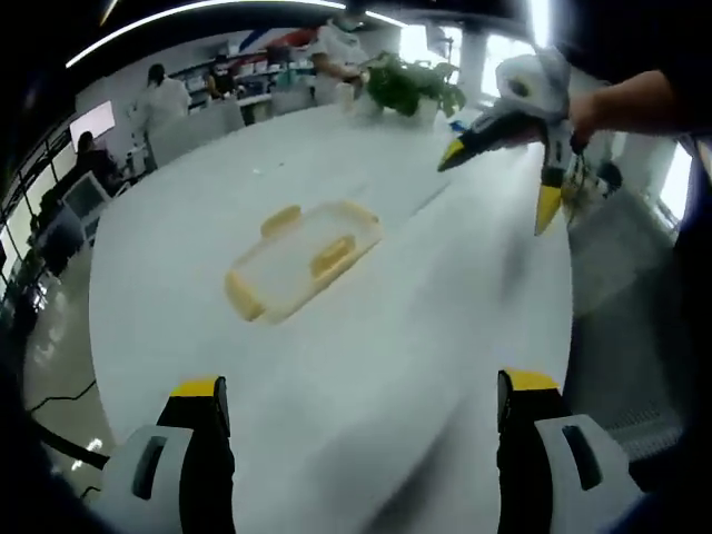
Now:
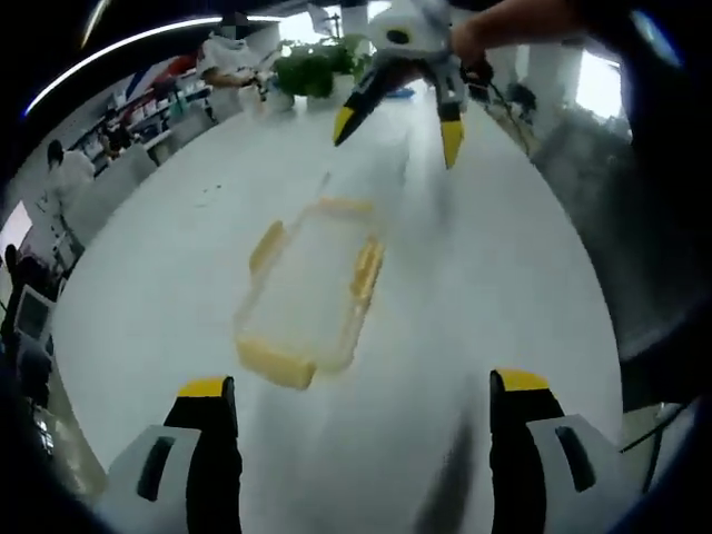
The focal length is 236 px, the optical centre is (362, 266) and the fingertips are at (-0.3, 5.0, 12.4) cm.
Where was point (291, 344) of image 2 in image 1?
[259, 289]
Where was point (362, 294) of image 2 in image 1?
[321, 276]
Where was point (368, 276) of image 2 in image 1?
[332, 265]
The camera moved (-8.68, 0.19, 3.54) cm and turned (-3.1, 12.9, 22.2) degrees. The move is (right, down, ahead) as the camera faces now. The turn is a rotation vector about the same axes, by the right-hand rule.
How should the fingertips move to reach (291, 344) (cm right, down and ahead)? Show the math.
In image 1: (259, 289)
Lens distortion: small
Corrected for the turn = (259, 289) rotated by (3.1, -12.9, -22.2) degrees = (207, 331)
Shift in x = 207 - 291 = -84 px
Pixels from centre = 207 - 362 = -155 px
Depth = (focal length × move right - pixels from centre × move ahead) / shift = (236 × (-8.68) - (-155) × 3.54) / (-84) = (-2048.48 - (-548.7)) / (-84) = -1499.78 / (-84) = 17.9 cm
Right of the camera ≈ -5.8 cm
Down from the camera ≈ 6.3 cm
From the fingertips = (right, down, depth) - fingertips = (-5.8, 6.3, 17.9) - (-0.3, 5.0, 12.4) = (-5.5, 1.3, 5.5) cm
Between the fingers? no
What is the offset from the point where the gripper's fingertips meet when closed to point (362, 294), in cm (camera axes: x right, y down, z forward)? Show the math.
In image 1: (321, 276)
Lens distortion: small
Corrected for the turn = (321, 276) rotated by (3.1, -12.9, -22.2) degrees = (270, 290)
Shift in x = 270 - 362 = -92 px
Pixels from centre = 270 - 362 = -92 px
Depth = (focal length × move right - pixels from centre × move ahead) / shift = (236 × (-8.68) - (-92) × 3.54) / (-92) = (-2048.48 - (-325.68)) / (-92) = -1722.8 / (-92) = 18.7 cm
Right of the camera = (x - centre x) × depth / focal length = (362 - 362) × 18.7 / 236 = 0.0 cm
Down from the camera = (y - centre y) × depth / focal length = (294 - 266) × 18.7 / 236 = 2.2 cm
From the fingertips = (right, down, depth) - fingertips = (0.0, 2.2, 18.7) - (-0.3, 5.0, 12.4) = (0.3, -2.8, 6.3) cm
Between the fingers? no
